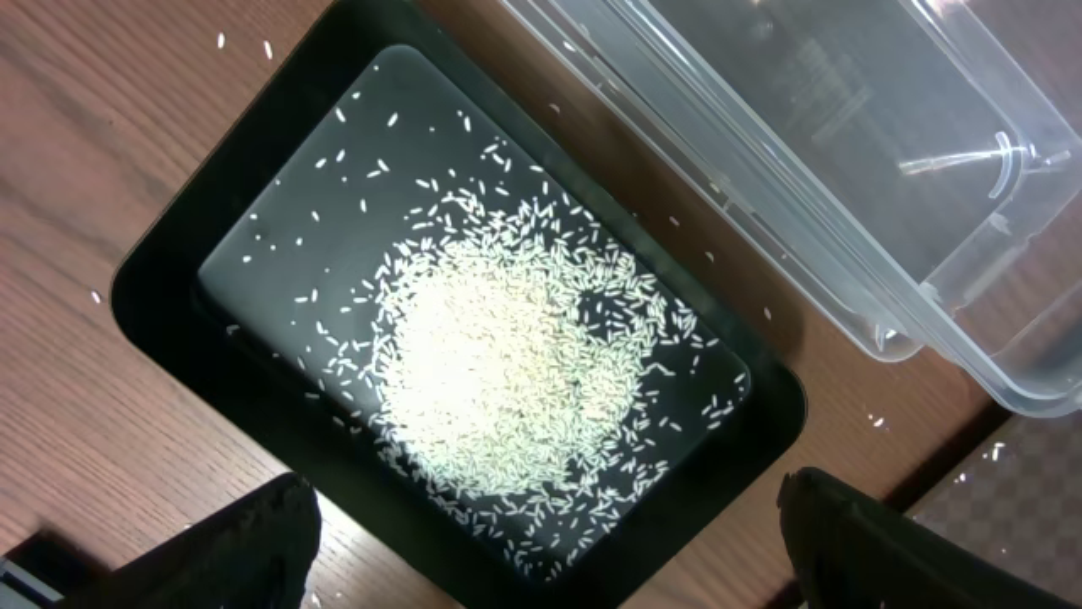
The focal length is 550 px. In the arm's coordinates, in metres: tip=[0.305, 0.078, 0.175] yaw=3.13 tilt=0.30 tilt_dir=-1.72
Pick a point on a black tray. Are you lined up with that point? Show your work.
Black tray: pixel (171, 320)
Spot straight below the gripper: (527, 316)
Error right in the picture ≈ -0.169 m
Error up in the picture ≈ 0.000 m
Picture right, in the arm's axes = (cos(yaw), sin(yaw)) = (cos(3.13), sin(3.13)) = (-1.000, 0.012)
Picture up, in the arm's axes = (-sin(yaw), cos(yaw)) = (-0.012, -1.000)
Move = error right × picture right + error up × picture up = -0.169 × (-1.000, 0.012) + 0.000 × (-0.012, -1.000) = (0.169, -0.002) m
Target = tip + move = (0.305, 0.078) + (0.169, -0.002) = (0.474, 0.076) m
Distance to move = √(0.169² + (-0.002)²) = 0.169 m
Lined up (within 0.02 m)? 0.169 ≥ 0.02, so no
